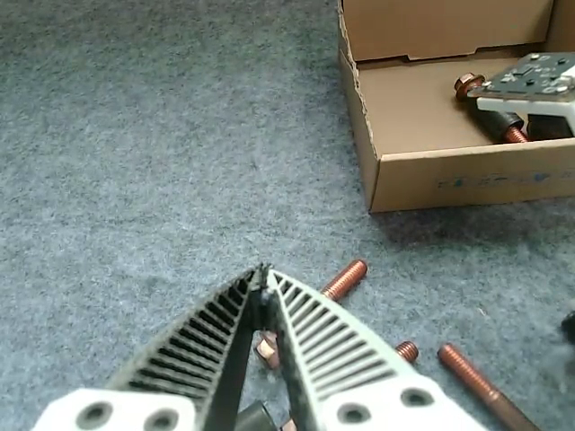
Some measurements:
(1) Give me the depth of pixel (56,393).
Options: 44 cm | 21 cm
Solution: 21 cm
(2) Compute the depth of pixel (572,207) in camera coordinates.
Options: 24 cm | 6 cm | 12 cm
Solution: 24 cm
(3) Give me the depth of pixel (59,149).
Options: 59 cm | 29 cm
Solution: 29 cm
